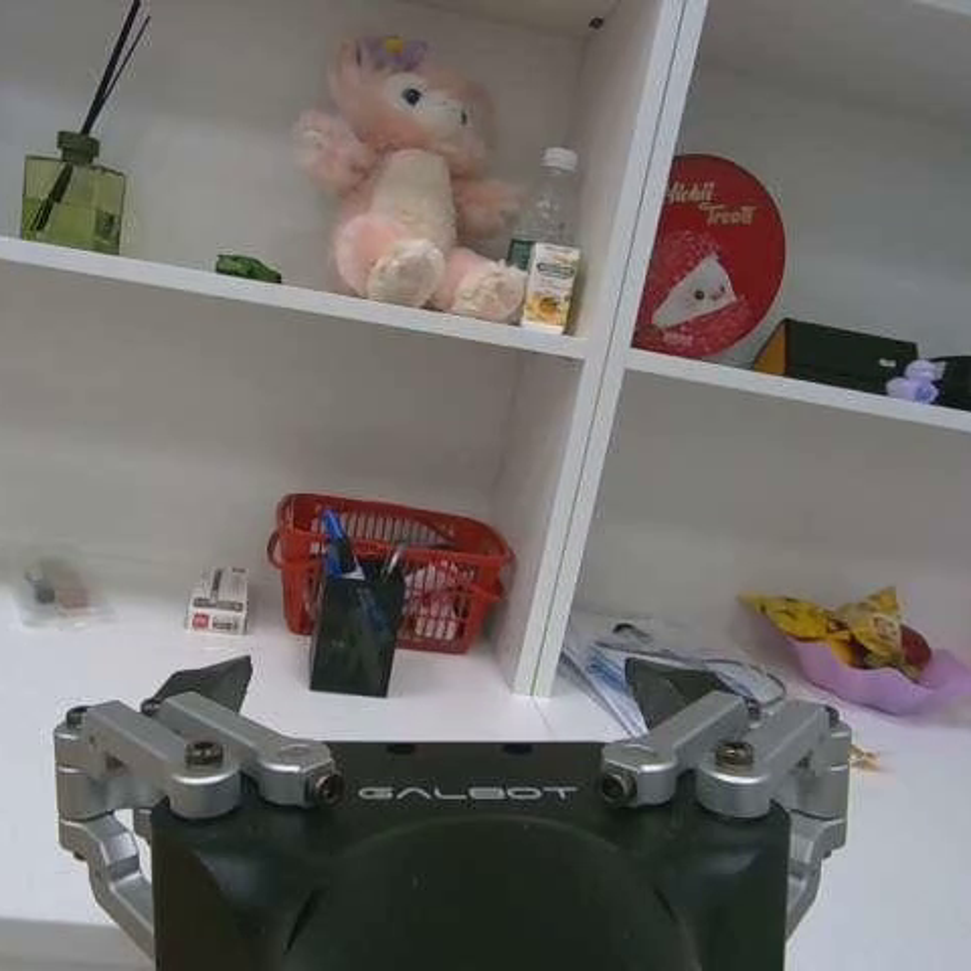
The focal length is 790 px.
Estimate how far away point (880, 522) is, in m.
0.96
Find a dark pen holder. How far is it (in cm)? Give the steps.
Position in the image: (359, 632)
Edge pixels: (345, 692), (367, 562)
Apparent size = √((367 - 345)² + (692 - 562)²) = 132 px
Actual size ≈ 11.3 cm
Depth = focal length × actual size / apparent size = 790 × 11.3 / 132 = 67.6 cm
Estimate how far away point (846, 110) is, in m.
0.84
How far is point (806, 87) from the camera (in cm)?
81.5
